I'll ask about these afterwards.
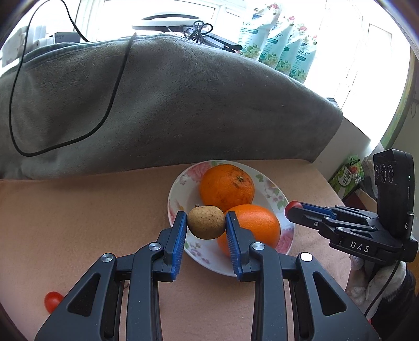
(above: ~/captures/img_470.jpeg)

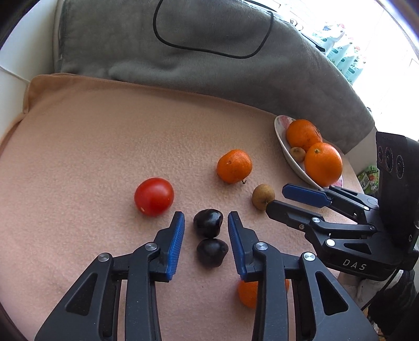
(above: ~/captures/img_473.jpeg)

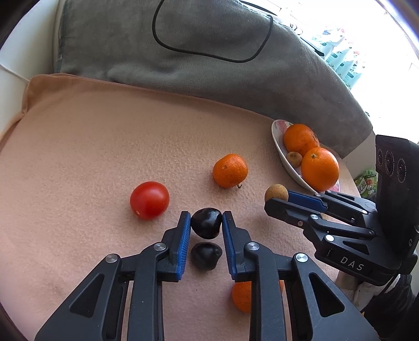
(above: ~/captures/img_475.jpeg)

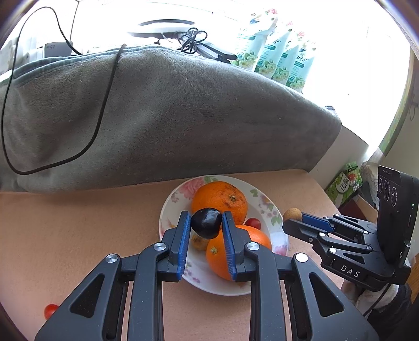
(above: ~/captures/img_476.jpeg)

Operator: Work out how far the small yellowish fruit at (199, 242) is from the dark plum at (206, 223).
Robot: Approximately 7.9 centimeters.
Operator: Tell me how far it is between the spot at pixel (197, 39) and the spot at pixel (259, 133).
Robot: Approximately 19.6 centimeters.
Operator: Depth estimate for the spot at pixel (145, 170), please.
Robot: Approximately 20.3 centimeters.
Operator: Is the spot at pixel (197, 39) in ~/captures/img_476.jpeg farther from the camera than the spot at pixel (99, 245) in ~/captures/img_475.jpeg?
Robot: Yes.
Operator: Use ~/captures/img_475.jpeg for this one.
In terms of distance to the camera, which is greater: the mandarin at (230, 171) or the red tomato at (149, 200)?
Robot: The mandarin.
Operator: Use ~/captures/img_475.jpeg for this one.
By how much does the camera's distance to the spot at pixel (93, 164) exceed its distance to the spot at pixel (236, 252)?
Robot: Approximately 5.6 centimeters.
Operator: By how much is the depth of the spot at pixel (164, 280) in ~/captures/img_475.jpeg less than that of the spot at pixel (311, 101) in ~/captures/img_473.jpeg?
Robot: 19.2 centimeters.
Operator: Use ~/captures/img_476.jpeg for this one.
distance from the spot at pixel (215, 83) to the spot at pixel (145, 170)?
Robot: Approximately 14.0 centimeters.
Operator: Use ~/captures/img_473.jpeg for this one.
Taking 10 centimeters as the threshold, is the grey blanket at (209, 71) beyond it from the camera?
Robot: Yes.
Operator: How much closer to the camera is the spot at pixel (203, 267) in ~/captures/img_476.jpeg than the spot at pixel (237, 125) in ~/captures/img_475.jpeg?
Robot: 8.9 centimeters.
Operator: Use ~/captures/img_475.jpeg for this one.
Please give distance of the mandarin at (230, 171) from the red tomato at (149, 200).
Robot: Approximately 7.8 centimeters.
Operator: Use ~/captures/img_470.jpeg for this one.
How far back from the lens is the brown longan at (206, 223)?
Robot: Approximately 10.8 centimeters.
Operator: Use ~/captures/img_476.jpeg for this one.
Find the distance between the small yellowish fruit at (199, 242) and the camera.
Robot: Approximately 17.9 centimeters.
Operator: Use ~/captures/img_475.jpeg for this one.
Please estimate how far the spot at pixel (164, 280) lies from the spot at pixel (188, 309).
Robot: Approximately 5.6 centimeters.
